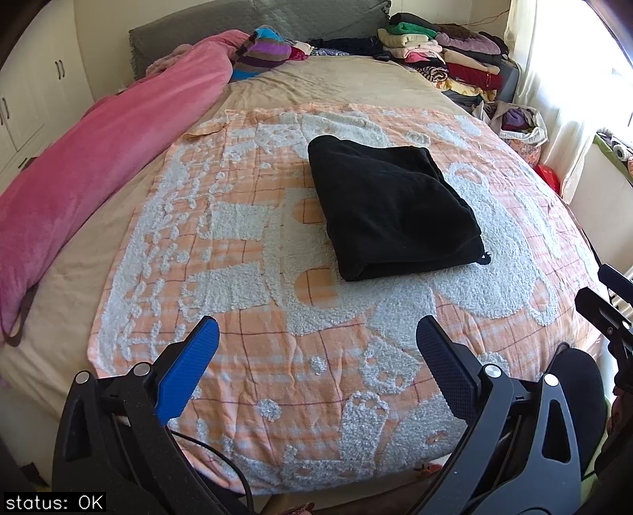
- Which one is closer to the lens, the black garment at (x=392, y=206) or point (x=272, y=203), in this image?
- The black garment at (x=392, y=206).
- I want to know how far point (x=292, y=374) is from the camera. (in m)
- ~0.214 m.
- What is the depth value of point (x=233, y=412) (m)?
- ~0.190 m.
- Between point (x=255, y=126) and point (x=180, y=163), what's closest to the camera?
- Point (x=180, y=163).
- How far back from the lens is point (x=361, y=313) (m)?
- ~0.249 m.
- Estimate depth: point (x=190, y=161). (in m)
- ~0.445 m.
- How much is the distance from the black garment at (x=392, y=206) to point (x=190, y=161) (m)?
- ~0.423 m.
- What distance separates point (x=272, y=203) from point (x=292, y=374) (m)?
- ~0.240 m.
